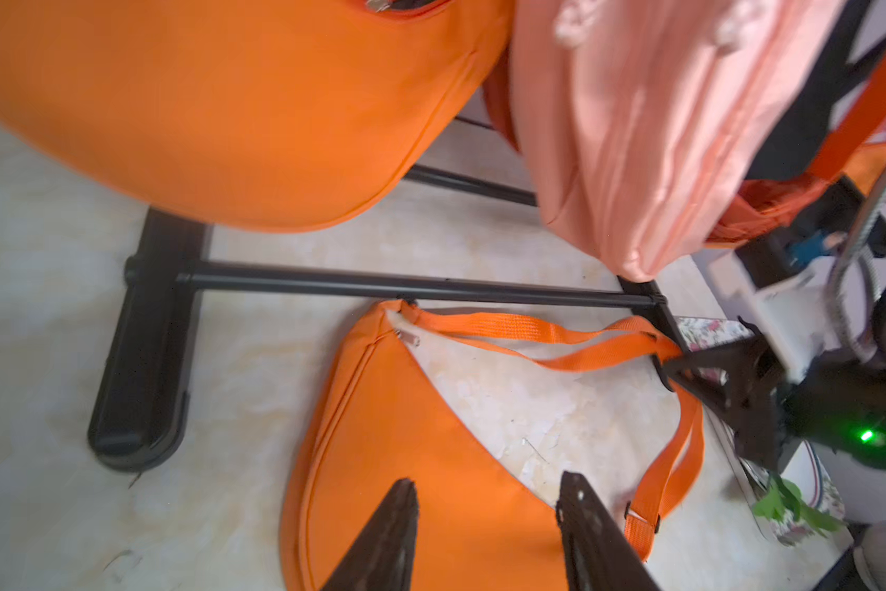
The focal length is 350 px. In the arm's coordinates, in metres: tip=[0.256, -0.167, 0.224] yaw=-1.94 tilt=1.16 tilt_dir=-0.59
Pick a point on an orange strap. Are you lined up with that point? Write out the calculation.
Orange strap: at (666, 483)
Spot straight below the gripper: (352, 548)
Gap right in the image ~ 0.314 m
Gap up in the image ~ 0.061 m
Image right, in the arm's axes = (cos(yaw), sin(yaw)) = (cos(-1.94), sin(-1.94)) = (-0.361, -0.933)
Image up, in the arm's axes = (-sin(yaw), cos(yaw)) = (0.933, -0.361)
Move = gap right * image right + gap up * image up = 0.314 * (-0.361, -0.933) + 0.061 * (0.933, -0.361) = (-0.056, -0.315) m
New position = tip + move = (0.256, -0.167) + (-0.056, -0.315) = (0.200, -0.482) m
Distance to move = sqrt((-0.056)**2 + (-0.315)**2) = 0.320 m
Lined up (within 0.02 m)? 0.320 >= 0.02, so no
